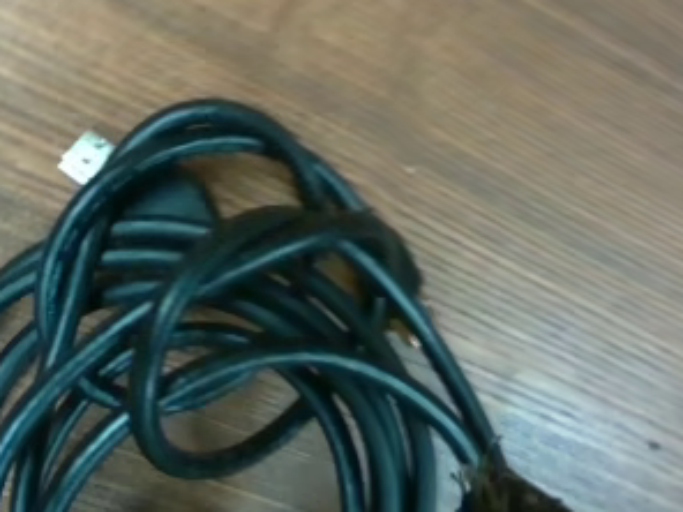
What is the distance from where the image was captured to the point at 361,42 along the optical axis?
197 mm

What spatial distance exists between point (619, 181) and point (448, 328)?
68 millimetres

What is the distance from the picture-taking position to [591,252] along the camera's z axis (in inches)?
9.19

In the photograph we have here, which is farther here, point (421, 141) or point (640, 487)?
point (640, 487)

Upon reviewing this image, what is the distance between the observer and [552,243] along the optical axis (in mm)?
227

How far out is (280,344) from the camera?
14.4 centimetres

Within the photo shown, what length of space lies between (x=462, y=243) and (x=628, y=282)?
0.06 m

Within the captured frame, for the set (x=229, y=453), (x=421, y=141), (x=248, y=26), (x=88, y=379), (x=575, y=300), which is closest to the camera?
(x=88, y=379)

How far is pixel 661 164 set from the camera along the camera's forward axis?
0.24 m

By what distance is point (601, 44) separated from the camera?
0.23 metres

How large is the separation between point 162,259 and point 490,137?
10.5 cm

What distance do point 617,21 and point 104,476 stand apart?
18.9 centimetres

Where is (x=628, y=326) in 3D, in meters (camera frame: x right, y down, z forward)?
(0.084, 0.021, 0.242)

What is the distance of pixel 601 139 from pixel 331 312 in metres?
0.11

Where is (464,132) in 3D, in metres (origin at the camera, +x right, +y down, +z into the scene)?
(0.032, -0.034, 0.212)

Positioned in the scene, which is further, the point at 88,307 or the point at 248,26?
the point at 248,26

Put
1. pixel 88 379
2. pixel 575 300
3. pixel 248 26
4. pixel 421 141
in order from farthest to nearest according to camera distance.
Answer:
pixel 575 300, pixel 421 141, pixel 248 26, pixel 88 379

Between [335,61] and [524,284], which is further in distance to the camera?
[524,284]

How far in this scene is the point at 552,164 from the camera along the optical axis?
225mm

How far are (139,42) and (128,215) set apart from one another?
0.154ft

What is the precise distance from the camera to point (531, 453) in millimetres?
233

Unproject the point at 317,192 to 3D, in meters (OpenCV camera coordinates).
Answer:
(-0.006, -0.015, 0.173)

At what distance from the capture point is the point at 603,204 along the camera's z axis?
0.23 metres
